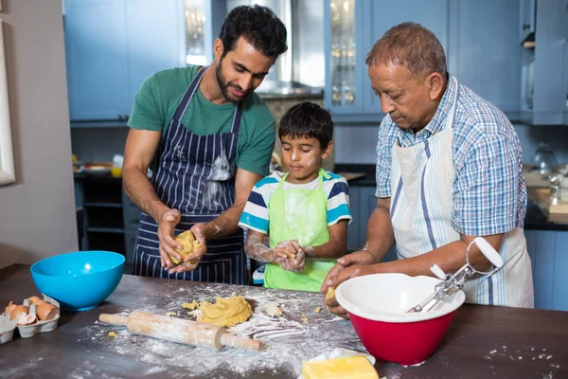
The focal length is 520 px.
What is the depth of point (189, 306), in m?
1.37
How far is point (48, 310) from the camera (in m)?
1.24
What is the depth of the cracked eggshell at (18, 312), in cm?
123.4
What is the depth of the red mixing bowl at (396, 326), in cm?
99.8
